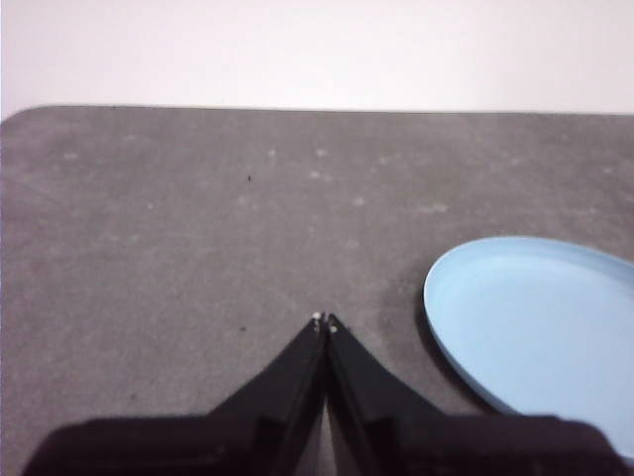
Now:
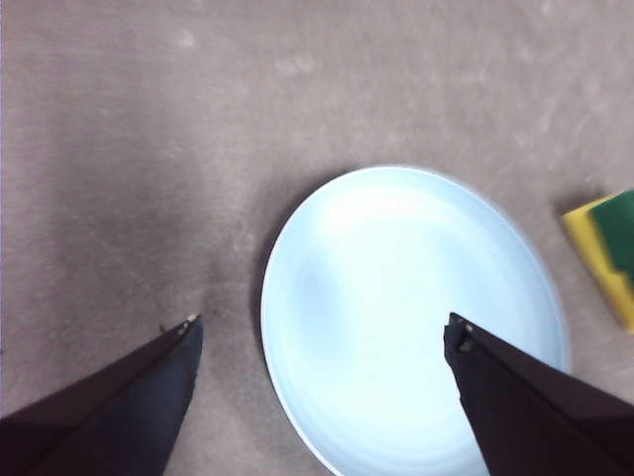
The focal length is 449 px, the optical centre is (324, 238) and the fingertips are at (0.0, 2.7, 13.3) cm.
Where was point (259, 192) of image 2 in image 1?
[414, 265]
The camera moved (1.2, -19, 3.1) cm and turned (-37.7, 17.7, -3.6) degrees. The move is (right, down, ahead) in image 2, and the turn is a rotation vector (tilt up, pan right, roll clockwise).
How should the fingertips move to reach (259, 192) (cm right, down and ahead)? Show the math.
Same point in image 1: (414, 265)
Lens distortion: small
Corrected for the turn = (414, 265) rotated by (37.7, -17.7, 3.6) degrees = (281, -66)
Parallax in y = -66 − 192 = -258 px
Pixels from centre = -66 − 238 = -304 px
Depth = (focal length × move down − pixels from centre × move ahead) ÷ parallax = (449 × (-19) − (-304) × 3.1) ÷ (-258) = (-8531 − (-942.4)) ÷ (-258) = -7588.6 ÷ (-258) = 29.4 cm
Right of the camera = (x − centre x) × depth ÷ focal length = (259 − 324) × 29.4 ÷ 449 = -4.3 cm
Down from the camera = (y − centre y) × depth ÷ focal length = (192 − 238) × 29.4 ÷ 449 = -3.0 cm
Offset = (right, down, depth) − fingertips = (-4.3, -3.0, 29.4) − (0.0, 2.7, 13.3) = (-4.3, -5.7, 16.1) cm
Between the fingers? no
